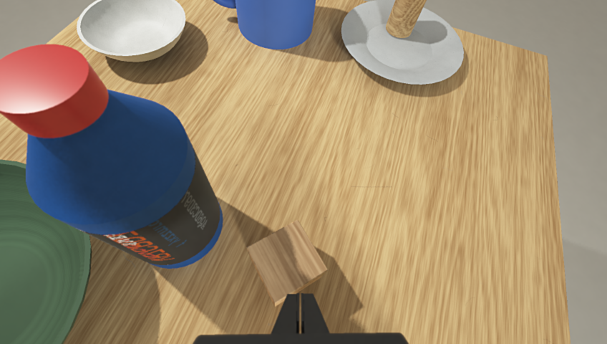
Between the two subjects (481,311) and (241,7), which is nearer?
(481,311)

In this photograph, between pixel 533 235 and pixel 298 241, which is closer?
pixel 298 241

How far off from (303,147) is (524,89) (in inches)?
10.87

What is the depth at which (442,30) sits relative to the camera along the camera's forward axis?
1.168ft

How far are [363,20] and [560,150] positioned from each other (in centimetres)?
142.0

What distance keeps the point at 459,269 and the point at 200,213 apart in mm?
204

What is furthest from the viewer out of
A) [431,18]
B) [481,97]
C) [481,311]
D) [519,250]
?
[431,18]

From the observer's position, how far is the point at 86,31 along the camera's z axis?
0.29 m

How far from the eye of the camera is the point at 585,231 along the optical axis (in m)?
1.11

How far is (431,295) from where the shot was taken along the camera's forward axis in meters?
0.22

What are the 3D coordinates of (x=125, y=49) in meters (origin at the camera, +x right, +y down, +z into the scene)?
(-0.188, -0.130, 0.307)

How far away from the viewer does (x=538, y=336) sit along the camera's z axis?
21.6 cm

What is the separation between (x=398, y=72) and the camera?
318 mm

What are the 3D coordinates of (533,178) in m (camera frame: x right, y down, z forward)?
(0.223, 0.007, 0.281)

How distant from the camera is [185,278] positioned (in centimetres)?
21.3

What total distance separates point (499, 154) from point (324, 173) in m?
0.18

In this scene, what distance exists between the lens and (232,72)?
0.31 metres
